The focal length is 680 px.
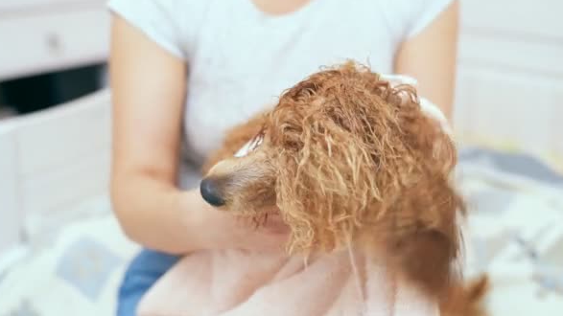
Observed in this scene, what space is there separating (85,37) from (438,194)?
1400mm

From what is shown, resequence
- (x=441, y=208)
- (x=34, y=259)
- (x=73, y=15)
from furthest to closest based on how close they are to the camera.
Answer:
(x=73, y=15), (x=34, y=259), (x=441, y=208)

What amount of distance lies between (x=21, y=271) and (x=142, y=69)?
0.49 metres

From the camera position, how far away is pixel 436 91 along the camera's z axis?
2.16ft

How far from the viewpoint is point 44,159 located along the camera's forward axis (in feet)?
4.29

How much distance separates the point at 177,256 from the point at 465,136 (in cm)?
95

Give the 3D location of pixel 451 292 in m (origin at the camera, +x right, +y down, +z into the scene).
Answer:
(0.13, 0.10, 0.51)

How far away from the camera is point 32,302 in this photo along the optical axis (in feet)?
3.15

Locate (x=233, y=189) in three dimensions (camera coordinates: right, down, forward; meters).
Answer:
(-0.03, 0.02, 0.41)

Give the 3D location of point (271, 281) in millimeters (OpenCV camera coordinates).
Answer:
(-8, 100, 549)

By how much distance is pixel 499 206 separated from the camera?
118 cm

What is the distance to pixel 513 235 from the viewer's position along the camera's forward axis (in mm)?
1085

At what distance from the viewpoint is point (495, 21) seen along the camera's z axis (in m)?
1.50

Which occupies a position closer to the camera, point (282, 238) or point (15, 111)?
point (282, 238)

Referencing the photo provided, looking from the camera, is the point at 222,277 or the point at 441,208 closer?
the point at 441,208

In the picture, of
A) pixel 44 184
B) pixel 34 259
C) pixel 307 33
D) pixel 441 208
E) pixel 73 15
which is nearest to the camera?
pixel 441 208

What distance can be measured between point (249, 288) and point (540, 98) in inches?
42.0

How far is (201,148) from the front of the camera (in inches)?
29.5

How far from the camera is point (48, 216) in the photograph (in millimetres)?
1331

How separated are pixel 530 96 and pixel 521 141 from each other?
4.0 inches

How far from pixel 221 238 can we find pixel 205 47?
0.25m

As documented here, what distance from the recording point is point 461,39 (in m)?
1.56
